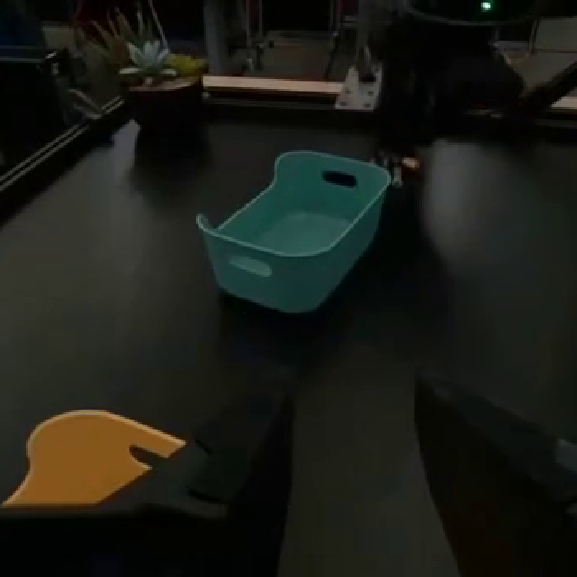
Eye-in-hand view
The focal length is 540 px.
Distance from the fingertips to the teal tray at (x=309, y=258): 9.3 in.
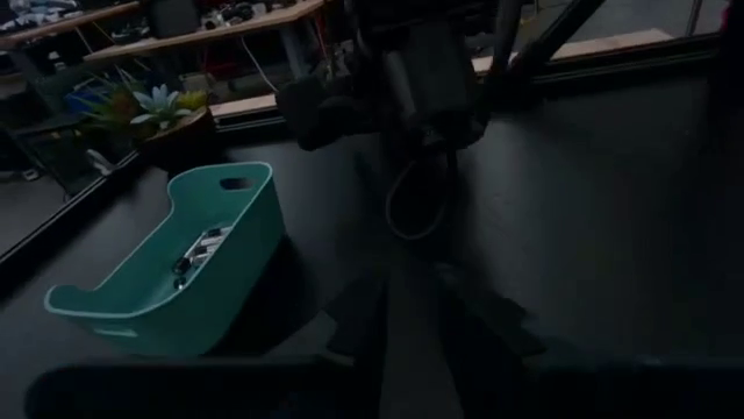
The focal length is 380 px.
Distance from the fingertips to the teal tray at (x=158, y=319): 6.3 in.
